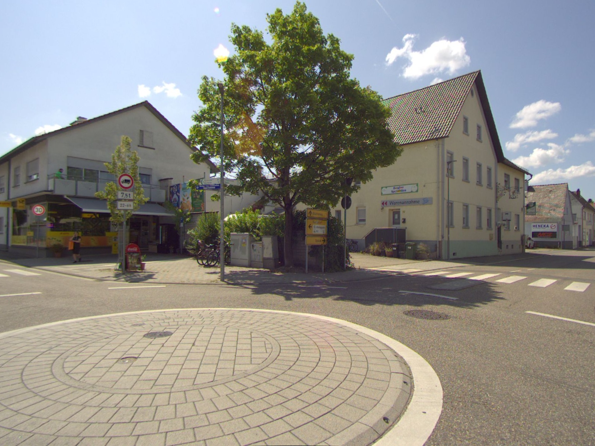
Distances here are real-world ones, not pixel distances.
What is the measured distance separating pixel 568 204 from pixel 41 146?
253 feet

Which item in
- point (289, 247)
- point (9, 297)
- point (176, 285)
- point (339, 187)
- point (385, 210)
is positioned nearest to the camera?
point (9, 297)

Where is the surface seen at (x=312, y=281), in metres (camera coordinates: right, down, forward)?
(0.49, 1.80, 11.73)

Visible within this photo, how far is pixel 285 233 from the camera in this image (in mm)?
15391

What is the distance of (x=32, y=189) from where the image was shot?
23.1 m

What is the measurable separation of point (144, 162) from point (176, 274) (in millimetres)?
15778

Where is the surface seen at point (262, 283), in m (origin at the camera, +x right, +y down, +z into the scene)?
(-1.07, 1.77, 11.18)

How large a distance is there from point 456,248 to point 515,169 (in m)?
16.5

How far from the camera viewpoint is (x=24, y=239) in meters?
24.0

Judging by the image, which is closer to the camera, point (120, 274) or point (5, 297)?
point (5, 297)

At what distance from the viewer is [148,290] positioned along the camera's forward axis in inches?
373

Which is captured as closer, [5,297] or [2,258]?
[5,297]

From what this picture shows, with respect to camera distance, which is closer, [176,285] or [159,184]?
[176,285]

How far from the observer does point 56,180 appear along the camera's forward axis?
20.9m

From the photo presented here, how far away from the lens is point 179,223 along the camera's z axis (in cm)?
2295

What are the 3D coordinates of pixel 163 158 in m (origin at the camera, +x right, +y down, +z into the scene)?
(-9.97, -4.56, 27.18)

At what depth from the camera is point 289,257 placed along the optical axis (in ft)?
50.5

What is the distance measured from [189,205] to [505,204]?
28927 mm

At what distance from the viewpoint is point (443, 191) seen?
82.7 feet

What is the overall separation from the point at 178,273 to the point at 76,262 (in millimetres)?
6912

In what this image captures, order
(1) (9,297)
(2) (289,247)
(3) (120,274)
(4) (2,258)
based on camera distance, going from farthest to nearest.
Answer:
(4) (2,258)
(2) (289,247)
(3) (120,274)
(1) (9,297)

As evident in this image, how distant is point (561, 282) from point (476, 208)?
18.7 meters

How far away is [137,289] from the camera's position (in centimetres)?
967
